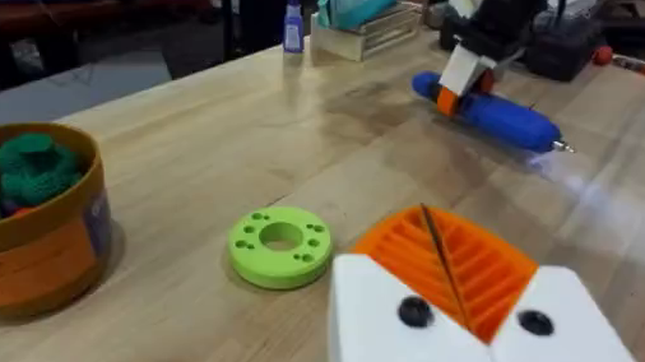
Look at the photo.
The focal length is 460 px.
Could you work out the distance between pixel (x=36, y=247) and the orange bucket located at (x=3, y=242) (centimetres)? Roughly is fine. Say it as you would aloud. two centimetres
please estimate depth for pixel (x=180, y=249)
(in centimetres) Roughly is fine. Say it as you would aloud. forty-one centimetres
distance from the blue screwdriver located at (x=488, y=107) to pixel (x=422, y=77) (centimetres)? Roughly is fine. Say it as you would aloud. eleven centimetres
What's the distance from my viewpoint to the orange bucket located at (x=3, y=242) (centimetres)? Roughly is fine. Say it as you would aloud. twenty-eight centimetres
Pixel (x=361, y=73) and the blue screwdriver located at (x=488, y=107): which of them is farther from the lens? pixel (x=361, y=73)
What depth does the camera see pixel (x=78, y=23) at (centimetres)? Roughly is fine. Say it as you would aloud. one hundred thirty-two centimetres
